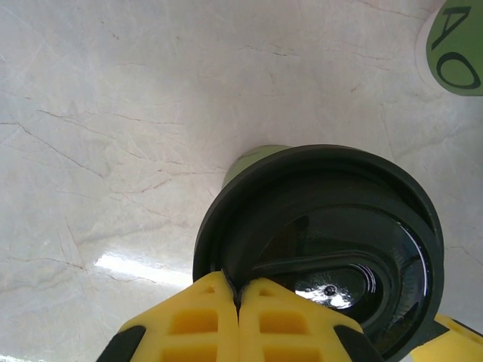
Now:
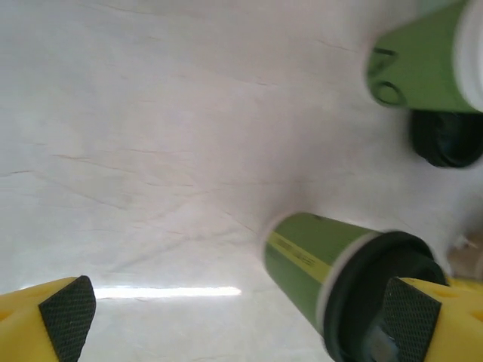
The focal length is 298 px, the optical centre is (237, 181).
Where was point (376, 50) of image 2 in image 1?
[442, 11]
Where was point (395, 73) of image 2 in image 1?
[463, 38]
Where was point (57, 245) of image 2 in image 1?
[39, 204]
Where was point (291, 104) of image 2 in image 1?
[314, 82]
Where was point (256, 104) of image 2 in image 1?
[266, 79]
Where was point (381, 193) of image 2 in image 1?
[444, 213]
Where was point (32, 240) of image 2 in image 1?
[17, 194]
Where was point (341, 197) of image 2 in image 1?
hidden
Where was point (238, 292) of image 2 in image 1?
hidden
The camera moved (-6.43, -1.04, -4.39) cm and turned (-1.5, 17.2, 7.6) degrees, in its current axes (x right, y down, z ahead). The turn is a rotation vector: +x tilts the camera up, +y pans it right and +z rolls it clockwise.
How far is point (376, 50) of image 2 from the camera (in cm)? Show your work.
In image 1: (442, 11)
Lens distortion: small
Without the rotation = (442, 11) rotated by (1.5, -17.2, -7.6) degrees = (311, 6)
Disparity in x = 311 - 376 = -65 px
Pixels from centre = 311 - 237 = 74 px
Depth = (focal length * move right - pixels from centre * move ahead) / disparity = (298 * (-6.43) - 74 * (-4.39)) / (-65) = (-1916.14 - (-324.86)) / (-65) = -1591.28 / (-65) = 24.5 cm
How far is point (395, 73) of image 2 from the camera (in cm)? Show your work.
In image 1: (463, 38)
Lens distortion: small
Without the rotation = (463, 38) rotated by (1.5, -17.2, -7.6) degrees = (330, 31)
Disparity in x = 330 - 395 = -65 px
Pixels from centre = 330 - 237 = 93 px
Depth = (focal length * move right - pixels from centre * move ahead) / disparity = (298 * (-6.43) - 93 * (-4.39)) / (-65) = (-1916.14 - (-408.27)) / (-65) = -1507.87 / (-65) = 23.2 cm
